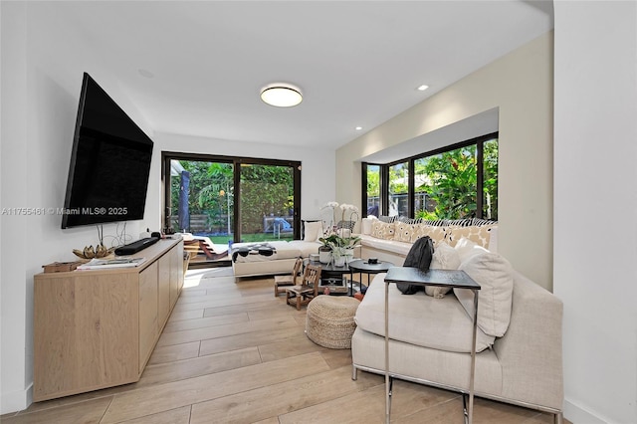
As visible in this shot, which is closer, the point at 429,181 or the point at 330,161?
the point at 429,181

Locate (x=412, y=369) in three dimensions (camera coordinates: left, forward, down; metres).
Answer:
(-0.57, 1.54, 0.96)

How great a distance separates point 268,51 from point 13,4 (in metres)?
1.53

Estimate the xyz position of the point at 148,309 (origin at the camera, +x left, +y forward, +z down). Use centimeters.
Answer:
(125, 185, 71)

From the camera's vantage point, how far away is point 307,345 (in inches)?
82.0

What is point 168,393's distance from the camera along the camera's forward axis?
155cm

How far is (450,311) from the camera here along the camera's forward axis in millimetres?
1546

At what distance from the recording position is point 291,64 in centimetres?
242

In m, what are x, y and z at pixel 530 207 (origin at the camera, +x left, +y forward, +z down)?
(-1.78, 2.11, -0.04)

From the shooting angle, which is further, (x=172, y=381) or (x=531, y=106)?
(x=531, y=106)

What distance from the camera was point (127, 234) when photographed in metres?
2.96

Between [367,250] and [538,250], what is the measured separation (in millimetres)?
2713

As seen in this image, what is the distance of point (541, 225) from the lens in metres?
2.03

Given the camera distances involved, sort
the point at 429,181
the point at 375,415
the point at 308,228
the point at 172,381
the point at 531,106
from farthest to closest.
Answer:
the point at 308,228 > the point at 429,181 > the point at 531,106 > the point at 172,381 > the point at 375,415

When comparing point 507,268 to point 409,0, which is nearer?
point 507,268

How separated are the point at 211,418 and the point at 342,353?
3.22 ft

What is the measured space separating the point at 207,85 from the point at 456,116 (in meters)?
2.79

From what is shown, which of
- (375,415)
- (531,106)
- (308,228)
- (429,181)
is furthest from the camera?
(308,228)

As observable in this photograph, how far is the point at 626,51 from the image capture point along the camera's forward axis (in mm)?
1199

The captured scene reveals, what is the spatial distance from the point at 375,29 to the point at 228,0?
1.07m

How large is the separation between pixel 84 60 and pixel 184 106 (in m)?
1.37

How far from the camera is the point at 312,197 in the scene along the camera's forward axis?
5.86m

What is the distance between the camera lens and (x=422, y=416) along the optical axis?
138 centimetres
